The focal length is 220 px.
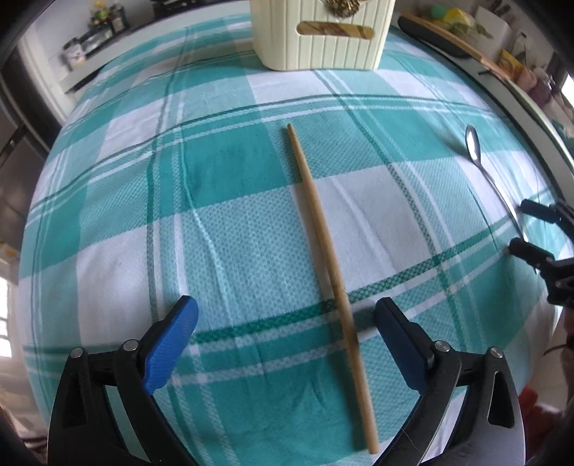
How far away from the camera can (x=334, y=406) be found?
9.0 cm

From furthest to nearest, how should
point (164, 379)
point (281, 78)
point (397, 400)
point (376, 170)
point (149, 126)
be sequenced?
point (281, 78) > point (149, 126) > point (376, 170) > point (397, 400) > point (164, 379)

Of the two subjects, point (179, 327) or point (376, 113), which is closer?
point (179, 327)

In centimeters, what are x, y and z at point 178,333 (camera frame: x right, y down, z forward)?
(-4.9, 4.4, 8.7)

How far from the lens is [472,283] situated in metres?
0.113

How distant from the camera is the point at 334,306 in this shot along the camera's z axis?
0.112 metres

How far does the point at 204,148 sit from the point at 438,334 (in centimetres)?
20.8

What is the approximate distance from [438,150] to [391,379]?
0.639 feet

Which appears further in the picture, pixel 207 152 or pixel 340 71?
pixel 340 71

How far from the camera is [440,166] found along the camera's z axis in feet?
0.502

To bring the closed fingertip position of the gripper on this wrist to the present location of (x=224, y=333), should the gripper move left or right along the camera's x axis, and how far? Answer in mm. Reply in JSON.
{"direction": "left", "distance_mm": 31}

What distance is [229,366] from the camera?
99mm

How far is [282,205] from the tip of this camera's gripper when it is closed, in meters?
0.054

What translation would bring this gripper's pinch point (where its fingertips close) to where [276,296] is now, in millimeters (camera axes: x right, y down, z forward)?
(-4, -3, -16)

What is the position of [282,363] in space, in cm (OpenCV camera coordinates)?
(-0.1, 6.4, 10.0)

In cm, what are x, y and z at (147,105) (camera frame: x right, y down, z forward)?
(-16.1, -15.4, 18.8)

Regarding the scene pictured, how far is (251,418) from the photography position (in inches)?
3.42

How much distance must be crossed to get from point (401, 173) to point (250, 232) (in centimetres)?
11.9

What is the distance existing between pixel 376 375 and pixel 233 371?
0.076m

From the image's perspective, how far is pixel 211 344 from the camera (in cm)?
10.3

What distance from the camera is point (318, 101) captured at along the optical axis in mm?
179

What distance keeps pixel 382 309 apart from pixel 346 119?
0.155m

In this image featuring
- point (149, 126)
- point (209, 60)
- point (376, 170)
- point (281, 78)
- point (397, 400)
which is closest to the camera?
point (397, 400)

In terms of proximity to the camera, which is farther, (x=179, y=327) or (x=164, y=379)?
(x=179, y=327)

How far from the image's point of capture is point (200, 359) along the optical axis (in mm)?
99

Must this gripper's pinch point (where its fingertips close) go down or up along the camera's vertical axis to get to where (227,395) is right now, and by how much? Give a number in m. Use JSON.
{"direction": "down", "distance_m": 0.049}

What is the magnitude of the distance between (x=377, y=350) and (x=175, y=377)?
4.43 inches
